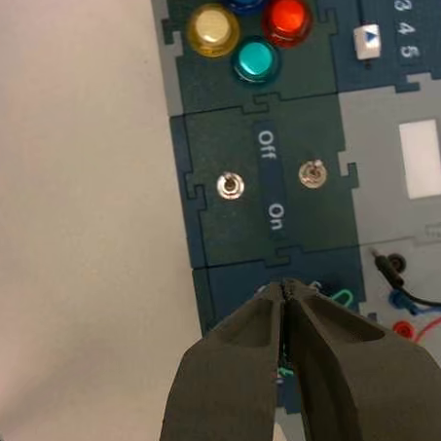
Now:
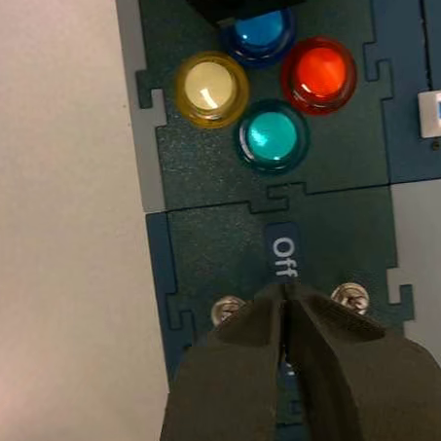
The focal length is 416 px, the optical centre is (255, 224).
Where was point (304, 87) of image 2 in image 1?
[277, 27]
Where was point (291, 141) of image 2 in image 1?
[268, 63]
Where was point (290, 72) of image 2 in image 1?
[267, 17]
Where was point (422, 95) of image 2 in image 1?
[355, 30]
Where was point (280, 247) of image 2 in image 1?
[264, 138]
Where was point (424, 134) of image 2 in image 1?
[359, 57]
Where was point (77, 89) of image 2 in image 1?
[108, 49]
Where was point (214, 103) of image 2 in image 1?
[215, 39]
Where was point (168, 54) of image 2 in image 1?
[184, 7]
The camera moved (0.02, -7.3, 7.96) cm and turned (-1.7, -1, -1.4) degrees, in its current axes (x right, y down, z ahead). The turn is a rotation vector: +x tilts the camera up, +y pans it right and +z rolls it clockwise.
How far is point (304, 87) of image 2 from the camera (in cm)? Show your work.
Match in image 1: (277, 27)
Lens distortion: small
With the camera's turn undone = (277, 27) rotated by (1.7, 1, 1.4) degrees = (290, 12)
Parallax in y = 12 - 87 = -75 px
Pixels from centre = 12 - 224 = -212 px
Depth = (focal length * move down - pixels from centre * move ahead) / parallax = (416 * (-7.3) - (-212) * 7.96) / (-75) = (-3036.8 - (-1687.52)) / (-75) = -1349.28 / (-75) = 18.0 cm
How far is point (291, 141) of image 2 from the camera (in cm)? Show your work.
Match in image 1: (268, 63)
Lens distortion: small
With the camera's turn undone = (268, 63) rotated by (1.7, 1, 1.4) degrees = (280, 49)
Parallax in y = 49 - 141 = -92 px
Pixels from centre = 49 - 224 = -175 px
Depth = (focal length * move down - pixels from centre * move ahead) / parallax = (416 * (-7.3) - (-175) * 7.96) / (-92) = (-3036.8 - (-1393)) / (-92) = -1643.8 / (-92) = 17.9 cm
